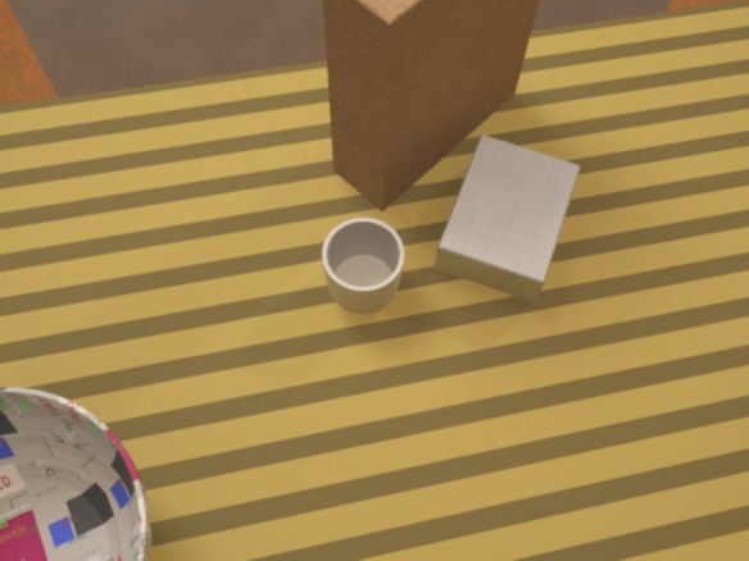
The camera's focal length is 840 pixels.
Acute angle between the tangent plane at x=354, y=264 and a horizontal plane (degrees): 1 degree
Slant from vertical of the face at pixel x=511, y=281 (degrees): 0 degrees
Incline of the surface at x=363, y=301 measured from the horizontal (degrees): 87 degrees
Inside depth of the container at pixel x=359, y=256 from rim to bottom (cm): 3.3 cm
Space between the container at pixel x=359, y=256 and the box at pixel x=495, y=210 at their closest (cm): 1.8 cm
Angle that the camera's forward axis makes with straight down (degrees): 25 degrees
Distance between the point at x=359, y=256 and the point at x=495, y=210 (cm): 7.6 cm
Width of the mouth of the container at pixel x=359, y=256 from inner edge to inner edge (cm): 3.6 cm
